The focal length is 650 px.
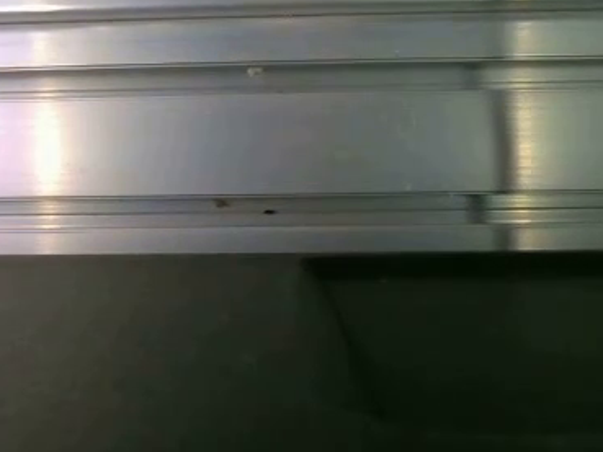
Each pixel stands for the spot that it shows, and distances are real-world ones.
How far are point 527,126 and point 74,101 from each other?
15.4cm

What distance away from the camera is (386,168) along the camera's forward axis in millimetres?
227

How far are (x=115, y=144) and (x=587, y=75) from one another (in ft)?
0.532

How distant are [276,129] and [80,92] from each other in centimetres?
6.7

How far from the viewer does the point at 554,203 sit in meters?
0.229

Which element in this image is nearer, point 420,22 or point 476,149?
point 420,22

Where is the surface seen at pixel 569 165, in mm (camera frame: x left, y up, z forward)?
(-92, 21, 228)

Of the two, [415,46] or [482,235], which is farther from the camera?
[482,235]

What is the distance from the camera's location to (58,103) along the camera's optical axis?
213 millimetres

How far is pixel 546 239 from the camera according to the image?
230 mm

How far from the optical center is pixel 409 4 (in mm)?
199

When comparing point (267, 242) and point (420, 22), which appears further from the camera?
point (267, 242)

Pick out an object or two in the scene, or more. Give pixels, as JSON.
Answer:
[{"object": "dark panel", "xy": [74, 398]}]

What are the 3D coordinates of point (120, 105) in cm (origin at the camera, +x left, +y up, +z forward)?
(6.0, 4.0, 21.2)

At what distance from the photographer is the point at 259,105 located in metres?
0.215

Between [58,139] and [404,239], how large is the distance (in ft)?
0.408

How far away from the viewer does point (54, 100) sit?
0.213 meters

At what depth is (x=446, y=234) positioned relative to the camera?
229mm
